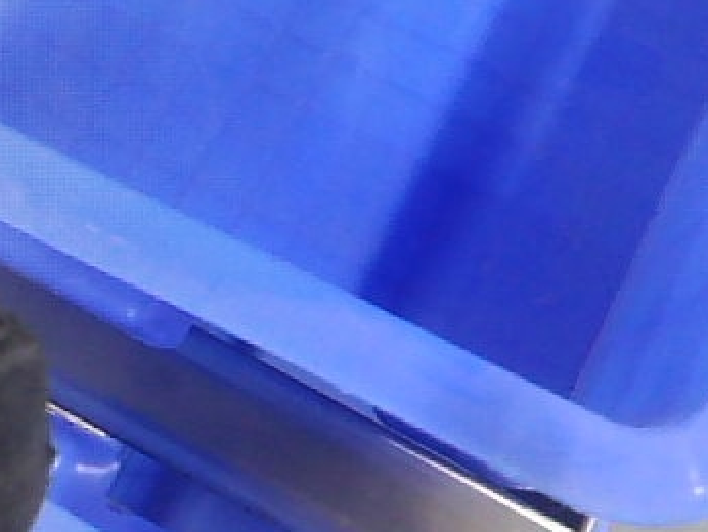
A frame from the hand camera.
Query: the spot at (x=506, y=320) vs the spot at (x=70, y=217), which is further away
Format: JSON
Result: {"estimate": "spot at (x=506, y=320)"}
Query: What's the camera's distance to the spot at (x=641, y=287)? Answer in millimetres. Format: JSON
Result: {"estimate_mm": 308}
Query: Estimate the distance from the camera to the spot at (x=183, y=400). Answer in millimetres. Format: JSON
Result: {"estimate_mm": 329}
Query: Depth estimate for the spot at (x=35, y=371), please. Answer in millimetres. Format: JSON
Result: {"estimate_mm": 118}
